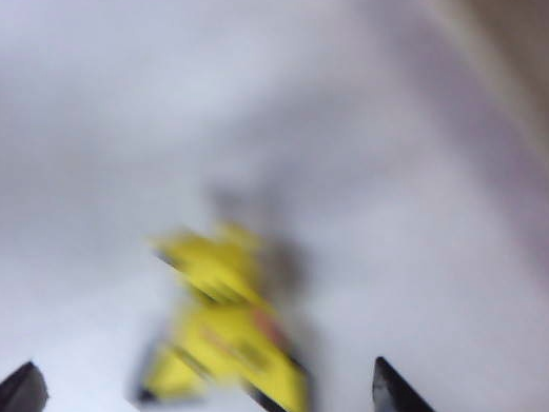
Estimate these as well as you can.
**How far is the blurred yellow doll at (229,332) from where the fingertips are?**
0.06 m

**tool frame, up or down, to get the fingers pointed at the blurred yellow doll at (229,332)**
down

